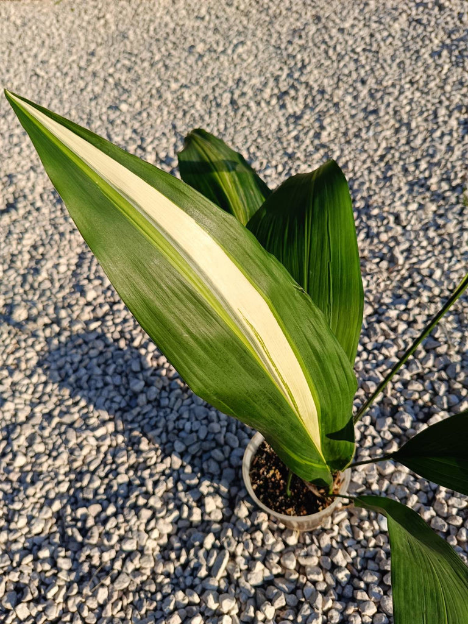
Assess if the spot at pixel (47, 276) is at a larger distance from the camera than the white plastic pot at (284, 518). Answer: yes
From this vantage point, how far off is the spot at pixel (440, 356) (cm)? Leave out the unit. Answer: 125.2
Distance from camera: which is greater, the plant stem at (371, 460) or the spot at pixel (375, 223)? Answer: spot at pixel (375, 223)
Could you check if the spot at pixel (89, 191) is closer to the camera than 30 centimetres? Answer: no
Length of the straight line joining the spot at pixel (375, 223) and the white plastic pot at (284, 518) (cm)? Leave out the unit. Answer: 65.6
